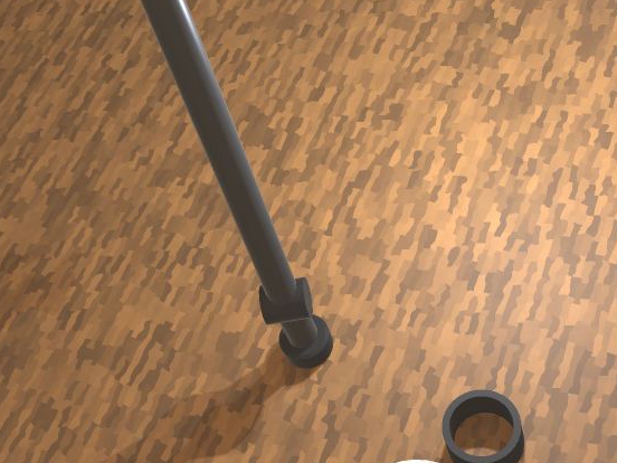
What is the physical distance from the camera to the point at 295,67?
68.29 inches

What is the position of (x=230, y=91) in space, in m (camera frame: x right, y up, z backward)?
(-0.128, 0.231, -1.740)

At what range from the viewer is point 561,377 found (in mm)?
1330

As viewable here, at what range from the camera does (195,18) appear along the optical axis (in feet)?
6.099

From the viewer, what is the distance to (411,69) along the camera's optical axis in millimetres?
1672

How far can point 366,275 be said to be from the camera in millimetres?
1480

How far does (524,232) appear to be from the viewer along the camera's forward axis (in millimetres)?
1459

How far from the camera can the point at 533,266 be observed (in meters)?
1.426

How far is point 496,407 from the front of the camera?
1.303 metres

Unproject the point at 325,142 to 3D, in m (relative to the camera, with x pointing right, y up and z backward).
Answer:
(0.027, 0.137, -1.631)

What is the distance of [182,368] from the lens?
146.6 centimetres
